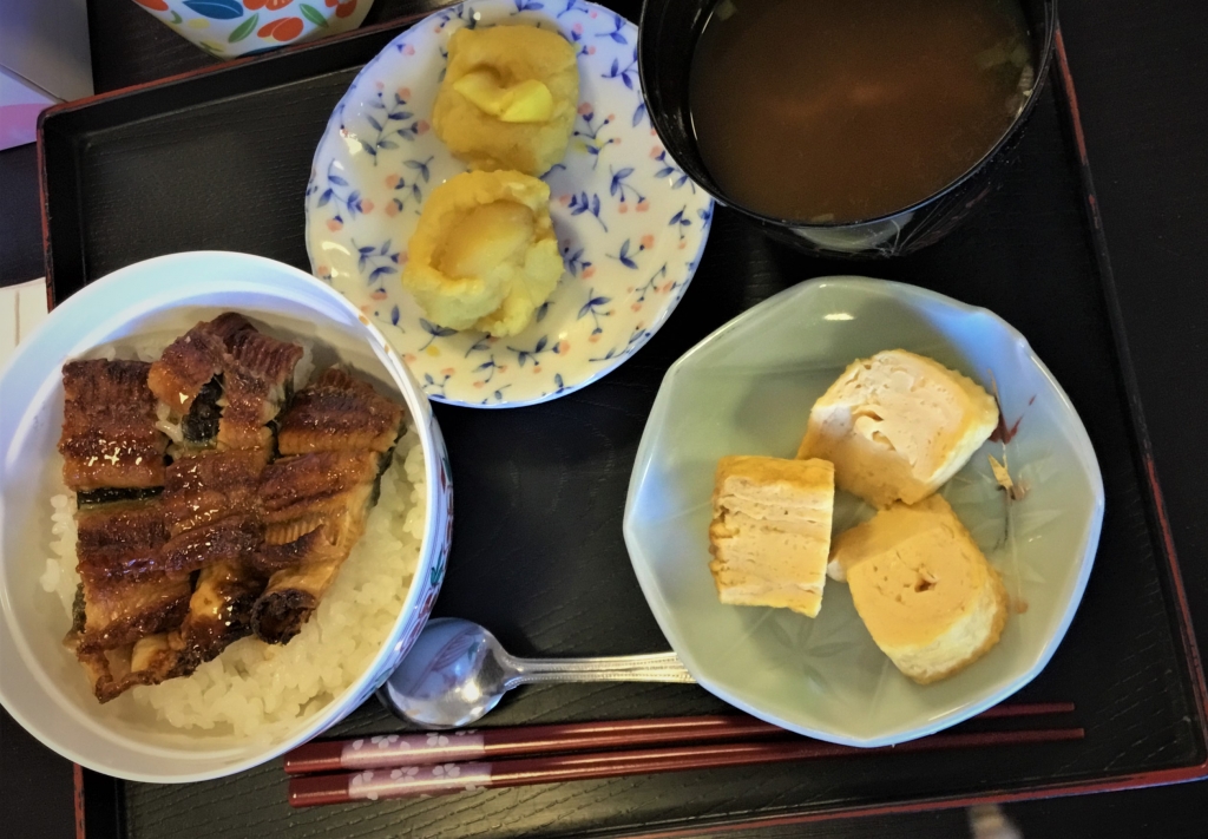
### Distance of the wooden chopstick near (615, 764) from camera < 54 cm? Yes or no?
yes

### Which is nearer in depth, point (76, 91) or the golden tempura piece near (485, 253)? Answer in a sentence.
The closer one is the golden tempura piece near (485, 253).

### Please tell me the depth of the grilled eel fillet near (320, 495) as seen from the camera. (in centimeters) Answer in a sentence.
The grilled eel fillet near (320, 495) sits about 29.4 cm away.

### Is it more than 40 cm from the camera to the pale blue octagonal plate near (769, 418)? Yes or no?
no

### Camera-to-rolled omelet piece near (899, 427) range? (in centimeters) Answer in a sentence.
It's roughly 30.7 cm from the lens.

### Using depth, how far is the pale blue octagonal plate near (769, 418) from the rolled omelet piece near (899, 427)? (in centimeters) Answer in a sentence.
It's about 4.1 cm.

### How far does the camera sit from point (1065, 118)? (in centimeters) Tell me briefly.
32.5 cm or so.

